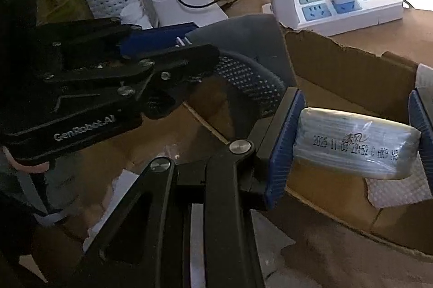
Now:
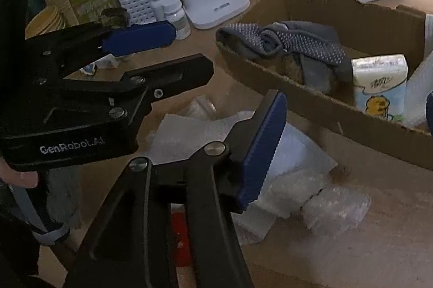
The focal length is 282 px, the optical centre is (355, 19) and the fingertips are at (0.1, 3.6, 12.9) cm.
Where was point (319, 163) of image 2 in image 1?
[272, 240]
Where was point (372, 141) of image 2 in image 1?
[340, 216]
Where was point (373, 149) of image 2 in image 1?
[341, 224]
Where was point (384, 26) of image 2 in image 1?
[367, 74]
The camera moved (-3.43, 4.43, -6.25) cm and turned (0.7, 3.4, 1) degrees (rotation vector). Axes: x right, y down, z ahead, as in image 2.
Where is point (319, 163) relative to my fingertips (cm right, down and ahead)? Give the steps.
Same point in image 1: (272, 240)
Lens distortion: too large to triangulate
Depth by eye ≈ 21.5 cm
Right of the camera ≈ -3.1 cm
Down from the camera ≈ 12.1 cm
Offset = (right, down, depth) - fingertips = (-3.1, 12.1, 21.5) - (0.1, 3.6, 12.9) = (-3.2, 8.5, 8.6) cm
Is that point where the fingertips would close? no
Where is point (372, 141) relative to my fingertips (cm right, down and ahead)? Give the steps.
Same point in image 1: (340, 216)
Lens distortion: too large to triangulate
Depth by eye ≈ 22.5 cm
Right of the camera ≈ 1.4 cm
Down from the camera ≈ 10.4 cm
Offset = (right, down, depth) - fingertips = (1.4, 10.4, 22.5) - (0.1, 3.6, 12.9) = (1.3, 6.8, 9.6) cm
Is that point where the fingertips would close? no
